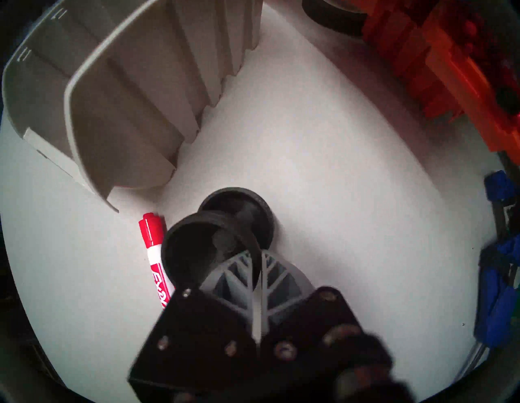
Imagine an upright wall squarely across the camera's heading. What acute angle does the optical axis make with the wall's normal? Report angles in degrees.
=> 79
